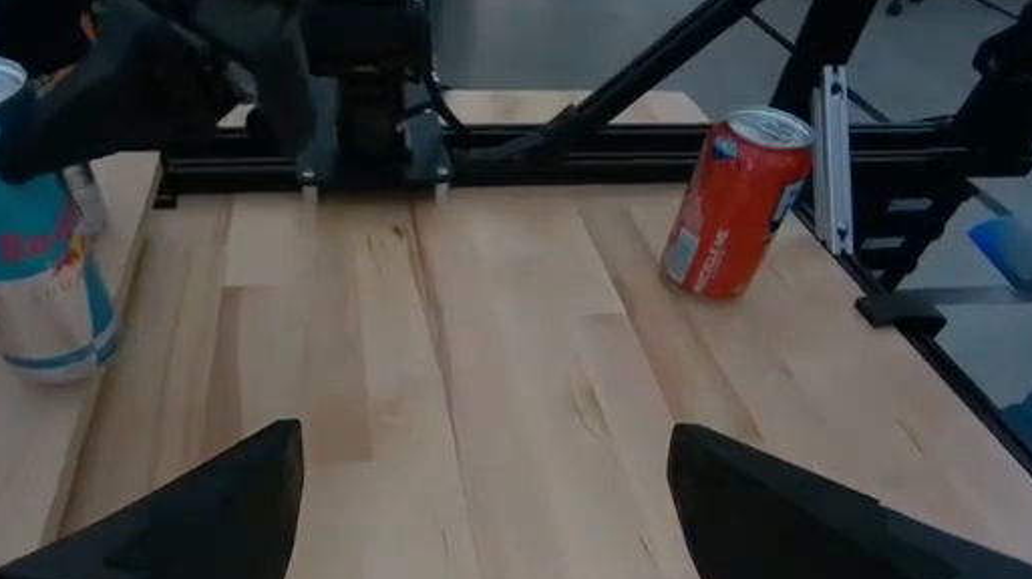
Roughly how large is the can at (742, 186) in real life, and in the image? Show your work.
True size ≈ 12.8 cm
Edge pixels: (695, 294), (777, 111)
Size in pixels = √((777 - 695)² + (294 - 111)²) = 201 px
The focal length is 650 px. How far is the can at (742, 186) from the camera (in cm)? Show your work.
Depth = focal length × true size / size in pixels = 650 × 12.8 / 201 = 41.4 cm
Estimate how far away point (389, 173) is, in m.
0.519
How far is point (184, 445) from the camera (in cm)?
35.5
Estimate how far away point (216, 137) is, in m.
0.548
